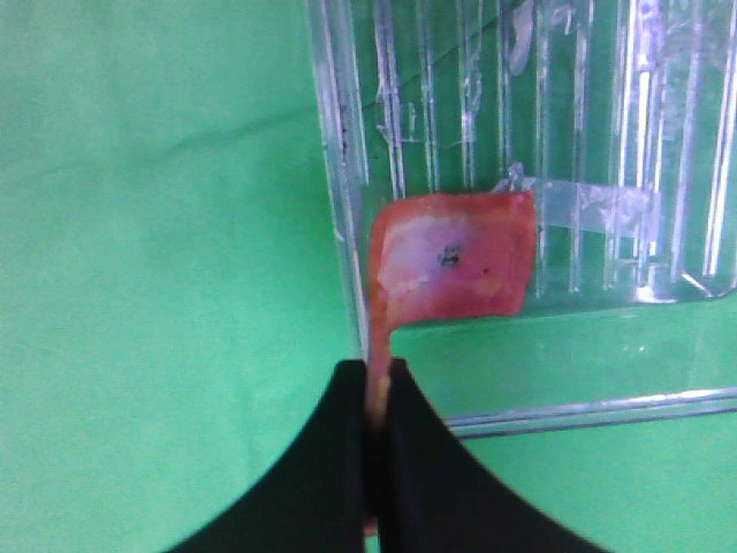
how far between the spot at x=98, y=456 and the spot at x=270, y=440
Measure in m.
0.06 m
distance from camera to the spot at x=723, y=220 in m?
0.18 m
how much further back is the spot at x=173, y=492 compared to the spot at x=190, y=225
Measure in m.
0.04 m
What is the direct line distance between the spot at x=249, y=281 and the spot at x=32, y=467 in m?
0.11 m
Would the spot at x=98, y=456 be more than 0.09 m from the camera in this shot? (Y/N)
Y
Compute the norm of the vector from the spot at x=723, y=220 to the spot at x=173, y=492. Measure in m.
0.22 m
